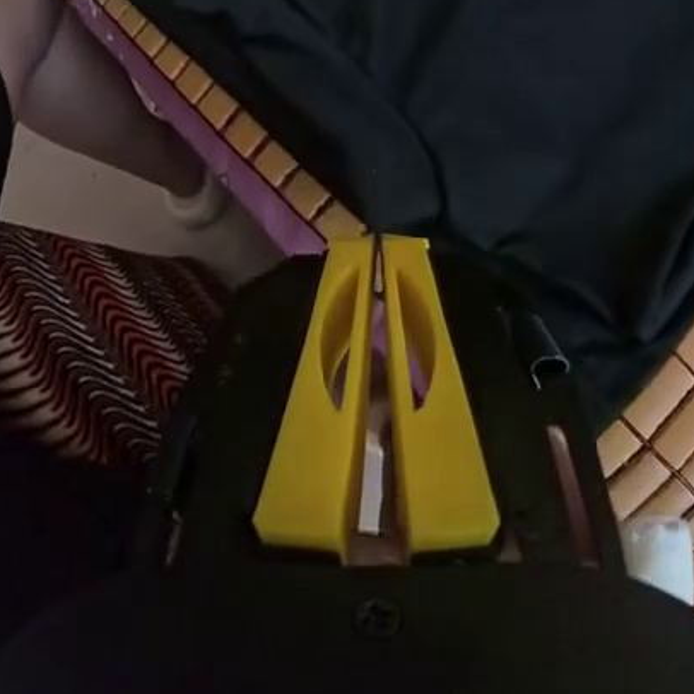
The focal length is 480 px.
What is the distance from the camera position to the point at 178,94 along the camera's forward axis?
0.24 meters

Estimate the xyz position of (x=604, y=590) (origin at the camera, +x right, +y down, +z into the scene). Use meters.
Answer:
(0.030, 0.031, 0.050)

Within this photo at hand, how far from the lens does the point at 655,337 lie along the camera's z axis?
7.75 inches

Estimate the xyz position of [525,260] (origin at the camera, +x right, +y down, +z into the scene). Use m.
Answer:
(0.080, -0.037, 0.204)

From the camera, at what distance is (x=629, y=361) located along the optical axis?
20.0 cm

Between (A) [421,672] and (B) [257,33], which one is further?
(B) [257,33]

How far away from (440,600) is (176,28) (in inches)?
11.67

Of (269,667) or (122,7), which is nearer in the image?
(269,667)

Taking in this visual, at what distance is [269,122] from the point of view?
0.744 ft

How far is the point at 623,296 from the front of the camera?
0.20m

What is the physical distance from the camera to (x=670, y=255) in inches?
7.21

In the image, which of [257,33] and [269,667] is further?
[257,33]

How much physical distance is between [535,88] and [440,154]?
0.207 ft

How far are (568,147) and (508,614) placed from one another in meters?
0.21

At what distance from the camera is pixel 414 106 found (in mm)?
209

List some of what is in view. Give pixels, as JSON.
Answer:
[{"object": "black short sleeve", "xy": [515, 0]}]

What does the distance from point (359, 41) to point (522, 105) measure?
8.9cm

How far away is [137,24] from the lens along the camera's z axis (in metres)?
0.23
